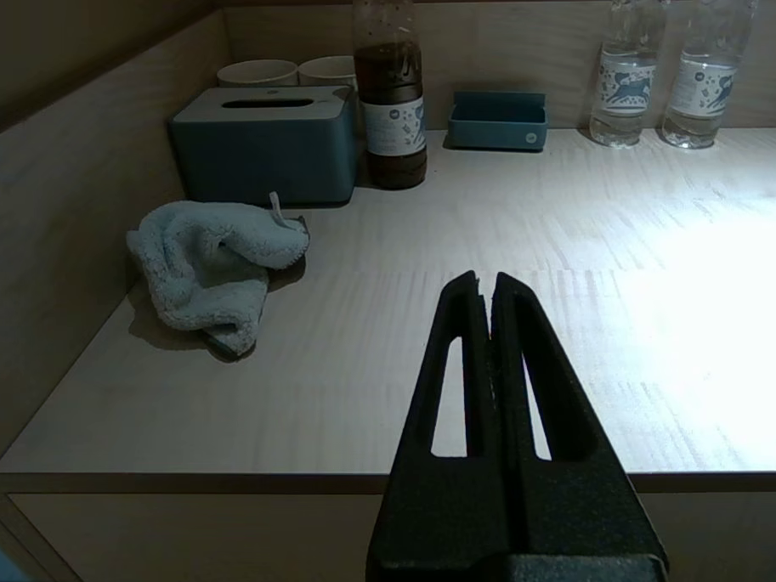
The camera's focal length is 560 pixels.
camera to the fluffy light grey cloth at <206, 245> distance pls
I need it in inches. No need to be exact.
16 inches
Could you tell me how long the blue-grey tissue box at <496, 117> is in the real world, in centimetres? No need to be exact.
12 centimetres
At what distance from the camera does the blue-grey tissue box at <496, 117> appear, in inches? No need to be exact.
26 inches
